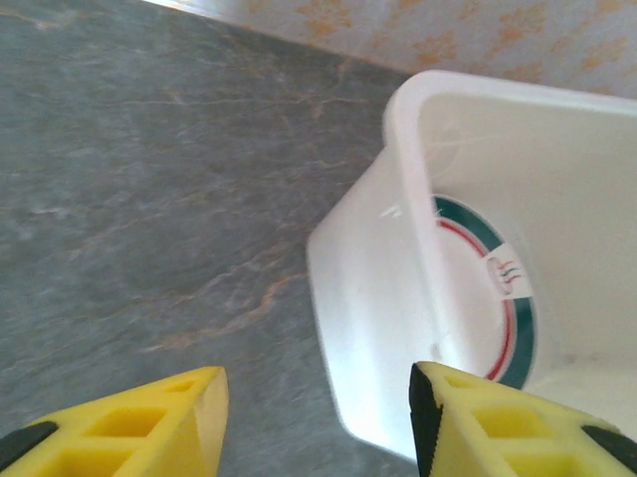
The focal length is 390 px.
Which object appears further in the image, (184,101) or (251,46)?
(251,46)

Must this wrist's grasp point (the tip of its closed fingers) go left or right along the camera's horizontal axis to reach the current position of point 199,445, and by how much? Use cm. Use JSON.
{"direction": "left", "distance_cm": 2.4}

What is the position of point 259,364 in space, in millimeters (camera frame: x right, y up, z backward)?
(-41, -95, -298)

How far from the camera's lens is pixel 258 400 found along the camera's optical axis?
0.289 meters

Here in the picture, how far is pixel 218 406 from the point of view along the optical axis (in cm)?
8.8

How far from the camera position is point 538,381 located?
0.397 m

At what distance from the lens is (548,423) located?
6.3 centimetres

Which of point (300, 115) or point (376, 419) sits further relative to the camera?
point (300, 115)

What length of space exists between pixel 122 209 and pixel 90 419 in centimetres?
25.6

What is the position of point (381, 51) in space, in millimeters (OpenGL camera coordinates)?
(78, 217, -448)

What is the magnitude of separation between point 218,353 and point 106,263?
10.3cm

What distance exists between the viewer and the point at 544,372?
15.94 inches

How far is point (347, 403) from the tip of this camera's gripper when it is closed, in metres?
0.228

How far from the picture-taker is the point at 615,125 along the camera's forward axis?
0.294m

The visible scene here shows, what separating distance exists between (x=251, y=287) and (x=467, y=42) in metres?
0.373

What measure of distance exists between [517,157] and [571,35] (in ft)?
0.870

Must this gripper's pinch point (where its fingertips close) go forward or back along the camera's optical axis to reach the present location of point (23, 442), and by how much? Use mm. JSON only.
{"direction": "back", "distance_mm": 33}

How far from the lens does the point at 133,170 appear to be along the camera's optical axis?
0.307 metres

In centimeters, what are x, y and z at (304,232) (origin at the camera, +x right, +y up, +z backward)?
(-0.9, 0.7, -34.9)

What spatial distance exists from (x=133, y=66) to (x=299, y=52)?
17.0cm

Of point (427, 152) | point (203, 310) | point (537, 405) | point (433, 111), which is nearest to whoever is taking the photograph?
point (537, 405)

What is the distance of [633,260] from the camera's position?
0.369 meters

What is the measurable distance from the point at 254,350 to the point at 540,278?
34.4 centimetres

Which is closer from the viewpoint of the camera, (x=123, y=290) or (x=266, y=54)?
(x=123, y=290)

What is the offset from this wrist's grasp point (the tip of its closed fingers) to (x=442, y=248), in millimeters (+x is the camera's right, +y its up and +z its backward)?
(55, 31, -78)

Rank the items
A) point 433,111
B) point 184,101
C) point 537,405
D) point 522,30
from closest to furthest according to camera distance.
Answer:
point 537,405 → point 433,111 → point 184,101 → point 522,30

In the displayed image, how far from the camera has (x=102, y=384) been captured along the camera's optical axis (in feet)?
0.833
